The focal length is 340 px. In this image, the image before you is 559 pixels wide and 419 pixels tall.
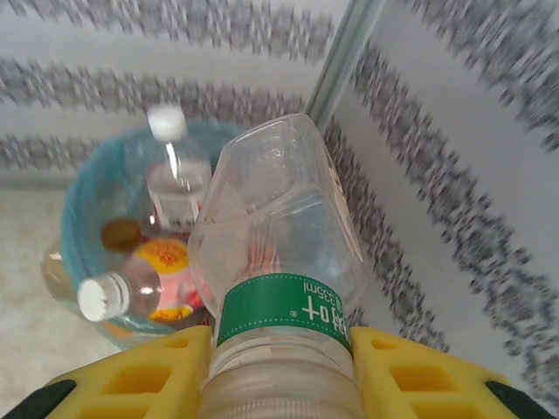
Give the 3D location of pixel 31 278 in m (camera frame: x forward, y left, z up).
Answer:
(0.517, 0.378, -0.099)

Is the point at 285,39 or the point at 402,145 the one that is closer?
the point at 402,145

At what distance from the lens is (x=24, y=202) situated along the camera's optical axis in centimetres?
59.0

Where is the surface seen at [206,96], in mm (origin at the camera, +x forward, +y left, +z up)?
(560, 120, 191)

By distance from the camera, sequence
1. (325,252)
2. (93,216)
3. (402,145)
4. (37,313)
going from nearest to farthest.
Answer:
(325,252) < (93,216) < (402,145) < (37,313)

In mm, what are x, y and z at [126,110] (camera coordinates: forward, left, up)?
(549, 247, 165)

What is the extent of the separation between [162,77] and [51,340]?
411mm

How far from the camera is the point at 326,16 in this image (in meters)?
0.494

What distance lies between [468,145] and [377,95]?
0.571ft

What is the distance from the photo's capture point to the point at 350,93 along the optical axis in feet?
1.768

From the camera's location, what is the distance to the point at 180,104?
562mm

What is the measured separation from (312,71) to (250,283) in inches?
21.01

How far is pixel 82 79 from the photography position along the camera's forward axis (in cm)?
49.5

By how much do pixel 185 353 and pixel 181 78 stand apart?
527 mm

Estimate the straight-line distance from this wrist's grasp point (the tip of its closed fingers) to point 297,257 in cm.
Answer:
2.8

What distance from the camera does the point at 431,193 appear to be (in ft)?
1.262

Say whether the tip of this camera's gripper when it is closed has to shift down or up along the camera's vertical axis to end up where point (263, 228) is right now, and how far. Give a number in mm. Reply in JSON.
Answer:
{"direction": "up", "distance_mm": 30}

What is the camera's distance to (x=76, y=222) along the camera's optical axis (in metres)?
0.293

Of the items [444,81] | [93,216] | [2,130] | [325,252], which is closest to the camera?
[325,252]

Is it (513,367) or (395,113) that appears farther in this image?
(395,113)

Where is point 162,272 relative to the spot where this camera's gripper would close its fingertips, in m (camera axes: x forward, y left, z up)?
(0.164, 0.088, -0.009)

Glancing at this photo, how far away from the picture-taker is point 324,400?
0.229 feet

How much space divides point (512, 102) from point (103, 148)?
382mm

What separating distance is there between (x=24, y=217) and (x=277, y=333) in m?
0.651

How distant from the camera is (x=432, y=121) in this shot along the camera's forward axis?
38.2 centimetres

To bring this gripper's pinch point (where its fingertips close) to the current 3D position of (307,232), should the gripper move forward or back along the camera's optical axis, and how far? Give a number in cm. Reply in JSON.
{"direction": "forward", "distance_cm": 2.4}
